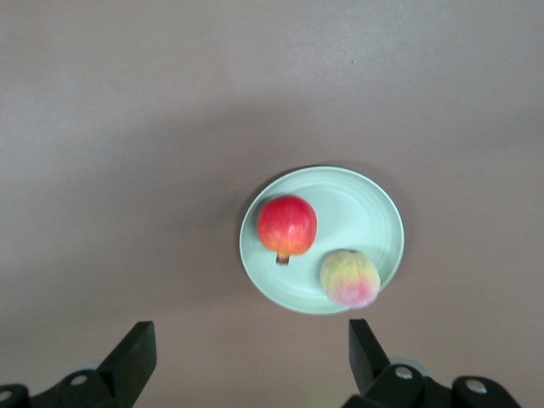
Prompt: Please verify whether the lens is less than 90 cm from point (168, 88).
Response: yes

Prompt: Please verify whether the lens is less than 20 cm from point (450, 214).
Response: no

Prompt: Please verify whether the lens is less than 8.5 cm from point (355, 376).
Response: no

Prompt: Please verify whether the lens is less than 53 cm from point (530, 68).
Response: yes

